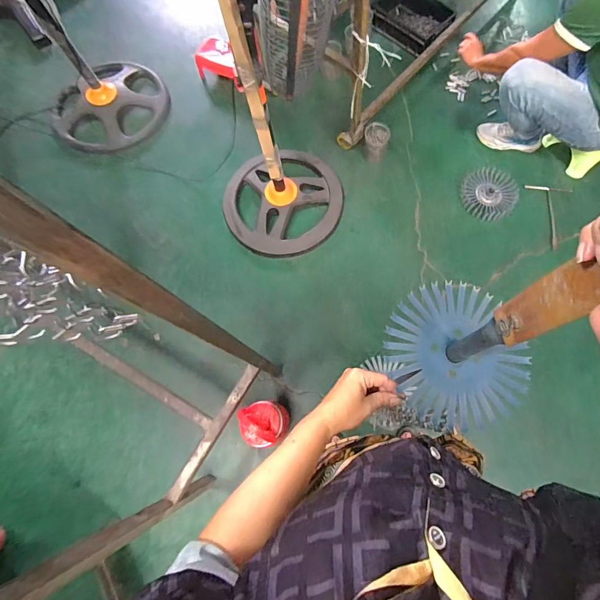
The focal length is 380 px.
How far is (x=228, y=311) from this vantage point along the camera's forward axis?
4.797ft

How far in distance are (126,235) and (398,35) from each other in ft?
5.258

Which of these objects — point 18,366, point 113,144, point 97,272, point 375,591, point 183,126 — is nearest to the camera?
point 375,591

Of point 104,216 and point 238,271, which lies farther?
point 104,216

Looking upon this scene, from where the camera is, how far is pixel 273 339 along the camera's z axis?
1.430m

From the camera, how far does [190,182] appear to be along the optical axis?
1.656m

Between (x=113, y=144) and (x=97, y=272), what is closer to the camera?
(x=97, y=272)

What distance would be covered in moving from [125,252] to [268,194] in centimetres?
60.5

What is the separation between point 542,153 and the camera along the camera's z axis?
1512 millimetres

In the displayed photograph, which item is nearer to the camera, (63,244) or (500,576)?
(500,576)

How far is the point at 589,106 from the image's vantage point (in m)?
1.121

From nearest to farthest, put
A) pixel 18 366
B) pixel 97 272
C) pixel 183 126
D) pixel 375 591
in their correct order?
pixel 375 591 → pixel 97 272 → pixel 18 366 → pixel 183 126

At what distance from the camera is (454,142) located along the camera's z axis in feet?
5.037

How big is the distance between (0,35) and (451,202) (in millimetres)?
2502

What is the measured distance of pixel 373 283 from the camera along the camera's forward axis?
140.0 centimetres

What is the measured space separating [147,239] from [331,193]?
772 mm

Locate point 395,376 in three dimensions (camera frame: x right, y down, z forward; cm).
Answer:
(14.1, 10.7, 55.1)

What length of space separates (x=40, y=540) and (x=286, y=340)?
961 mm

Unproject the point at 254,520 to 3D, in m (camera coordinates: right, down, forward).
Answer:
(-0.041, 0.213, 0.410)

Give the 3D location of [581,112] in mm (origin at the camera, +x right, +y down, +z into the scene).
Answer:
(984, -657, 1147)

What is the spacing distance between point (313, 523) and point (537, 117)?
1.422 m

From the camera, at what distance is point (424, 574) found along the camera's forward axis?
0.798 feet

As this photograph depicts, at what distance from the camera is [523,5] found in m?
1.843
